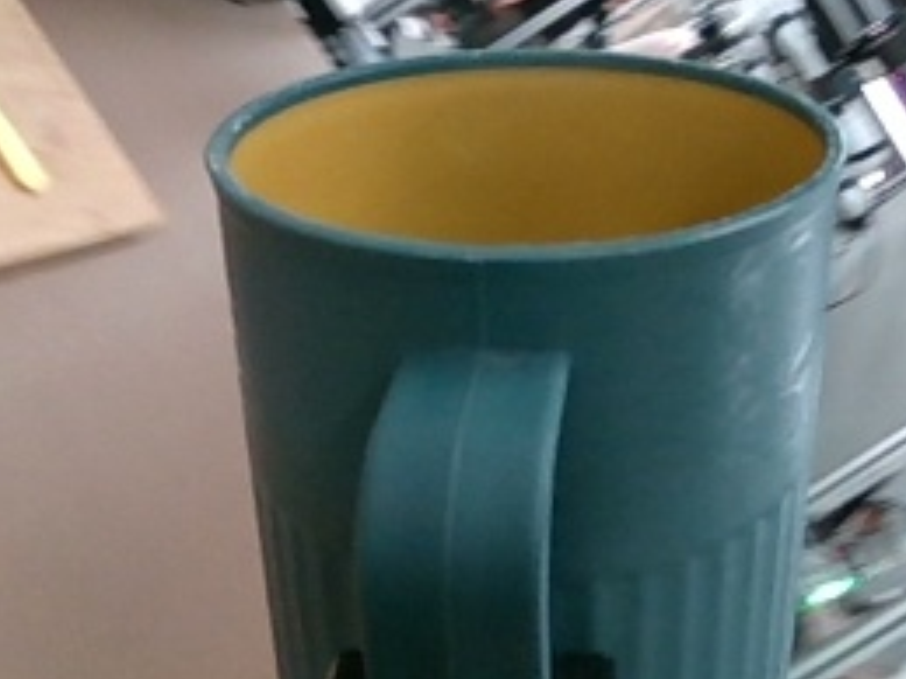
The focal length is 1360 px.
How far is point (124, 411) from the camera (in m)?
0.663
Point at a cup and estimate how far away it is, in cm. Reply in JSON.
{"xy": [526, 274], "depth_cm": 13.3}
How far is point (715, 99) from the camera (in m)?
0.186
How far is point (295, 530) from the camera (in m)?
0.154
